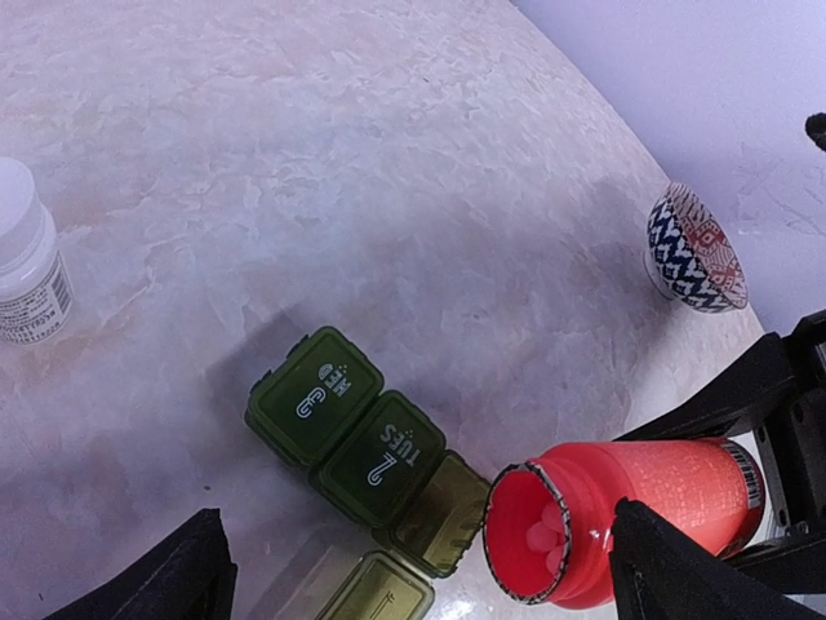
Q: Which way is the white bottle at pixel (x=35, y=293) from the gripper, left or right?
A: Easy: left.
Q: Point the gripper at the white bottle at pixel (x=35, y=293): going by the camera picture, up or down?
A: Go up.
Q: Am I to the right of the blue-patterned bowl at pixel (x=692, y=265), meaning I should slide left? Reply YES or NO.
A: NO
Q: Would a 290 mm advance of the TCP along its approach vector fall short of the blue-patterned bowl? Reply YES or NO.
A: NO
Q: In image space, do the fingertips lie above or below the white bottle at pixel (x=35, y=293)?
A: The fingertips appear below the white bottle at pixel (x=35, y=293) in the shot.
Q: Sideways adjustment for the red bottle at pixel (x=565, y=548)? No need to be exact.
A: I'd say 36 mm right.
